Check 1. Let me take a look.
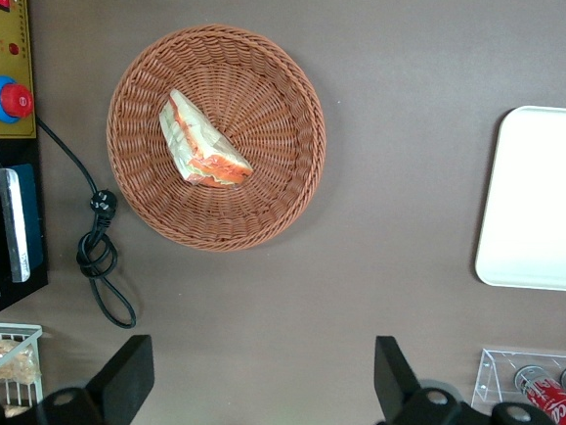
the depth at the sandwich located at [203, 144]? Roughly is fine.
44 cm
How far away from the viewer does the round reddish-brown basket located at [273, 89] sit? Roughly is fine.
52 cm
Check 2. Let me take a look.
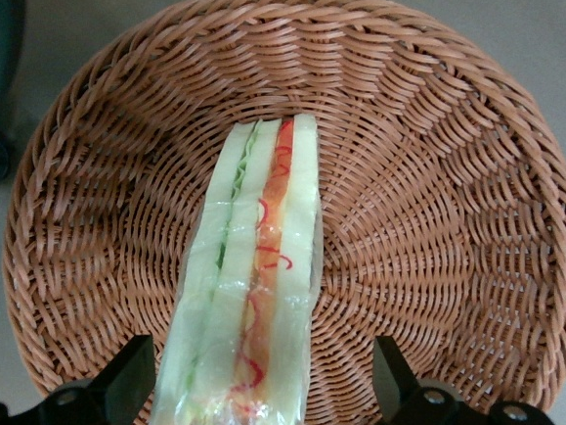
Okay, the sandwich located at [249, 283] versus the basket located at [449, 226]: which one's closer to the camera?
The sandwich
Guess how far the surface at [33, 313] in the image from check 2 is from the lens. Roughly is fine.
20 cm
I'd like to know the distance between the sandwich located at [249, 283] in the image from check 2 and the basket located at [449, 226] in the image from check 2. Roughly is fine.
13 cm
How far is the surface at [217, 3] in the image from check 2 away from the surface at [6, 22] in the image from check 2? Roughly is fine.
15 cm
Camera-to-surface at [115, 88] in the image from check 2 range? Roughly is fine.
18 cm
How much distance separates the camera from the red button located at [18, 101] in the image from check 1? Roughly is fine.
49 cm
